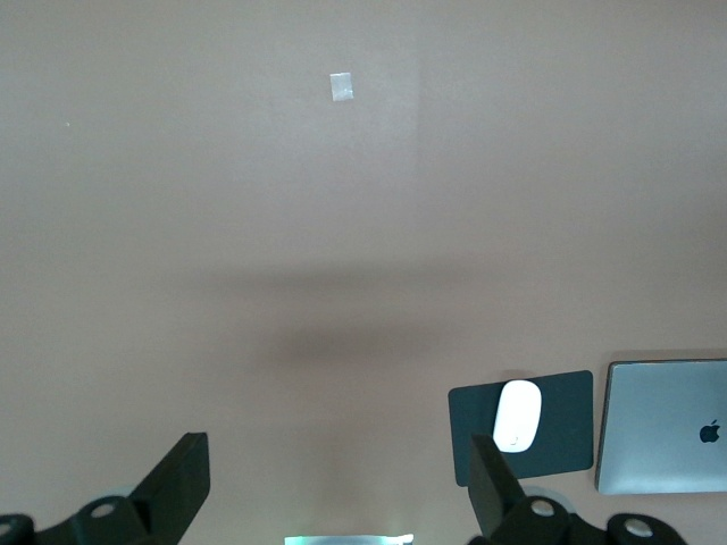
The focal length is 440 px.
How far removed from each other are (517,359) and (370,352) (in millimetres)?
204

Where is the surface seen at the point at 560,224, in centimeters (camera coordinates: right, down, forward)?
(25.0, -6.9, 56.6)

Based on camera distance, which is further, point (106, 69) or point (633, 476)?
point (633, 476)

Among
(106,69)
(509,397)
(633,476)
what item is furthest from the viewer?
(633,476)

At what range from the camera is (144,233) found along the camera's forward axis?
1.815ft

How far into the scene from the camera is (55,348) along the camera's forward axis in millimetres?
585

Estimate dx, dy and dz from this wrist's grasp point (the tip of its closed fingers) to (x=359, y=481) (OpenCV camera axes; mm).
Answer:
(-1, 240, 483)

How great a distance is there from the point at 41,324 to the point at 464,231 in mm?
568

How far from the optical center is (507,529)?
9.7 centimetres

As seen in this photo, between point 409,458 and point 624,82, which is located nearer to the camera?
point 624,82

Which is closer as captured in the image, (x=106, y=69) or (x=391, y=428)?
(x=106, y=69)

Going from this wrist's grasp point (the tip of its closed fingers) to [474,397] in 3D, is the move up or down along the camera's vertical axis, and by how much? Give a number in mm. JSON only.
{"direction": "down", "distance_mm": 107}

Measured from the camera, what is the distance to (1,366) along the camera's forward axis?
589 millimetres

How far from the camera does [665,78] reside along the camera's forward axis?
528mm

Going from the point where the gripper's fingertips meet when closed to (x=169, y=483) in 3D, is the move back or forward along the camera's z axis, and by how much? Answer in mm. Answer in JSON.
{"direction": "back", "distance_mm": 44}

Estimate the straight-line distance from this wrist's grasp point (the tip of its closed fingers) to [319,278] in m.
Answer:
0.417

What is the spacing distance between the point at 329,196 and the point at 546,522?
0.485 metres

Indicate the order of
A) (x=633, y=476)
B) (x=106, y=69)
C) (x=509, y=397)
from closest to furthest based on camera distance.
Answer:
(x=106, y=69)
(x=509, y=397)
(x=633, y=476)

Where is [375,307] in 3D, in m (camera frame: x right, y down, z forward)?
(0.011, 0.039, 0.585)

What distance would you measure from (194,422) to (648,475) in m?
0.668

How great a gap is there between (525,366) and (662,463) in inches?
10.52

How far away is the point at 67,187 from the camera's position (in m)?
0.537

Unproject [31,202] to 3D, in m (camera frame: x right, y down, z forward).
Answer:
(-0.416, -0.093, 0.540)

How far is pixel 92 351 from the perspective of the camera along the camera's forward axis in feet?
1.929

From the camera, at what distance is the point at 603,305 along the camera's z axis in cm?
59.4

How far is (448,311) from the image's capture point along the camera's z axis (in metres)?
0.589

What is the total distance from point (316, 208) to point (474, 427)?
380 mm
